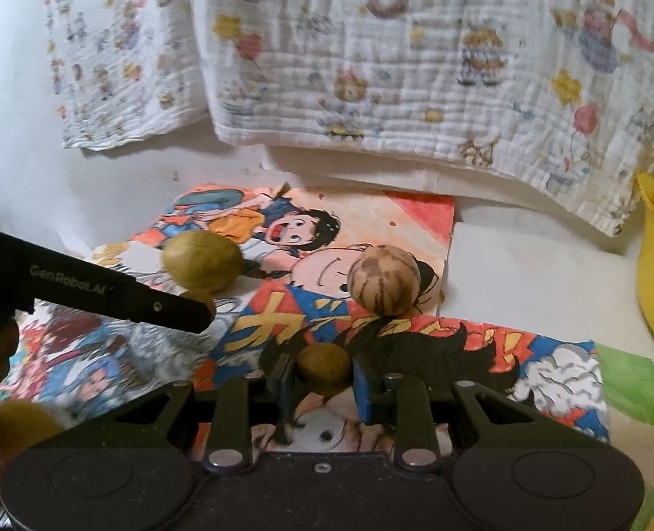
the spot at x=387, y=149 depth (millimeters)	290
the spot at x=247, y=119 vs the spot at x=326, y=42 closest	spot at x=326, y=42
distant one of the spot at x=253, y=67, the spot at x=186, y=191	spot at x=186, y=191
depth margin the spot at x=94, y=103 over the spot at x=297, y=24 (millimeters)	191
range the spot at x=297, y=24 to the spot at x=247, y=119 (millimeters)	105
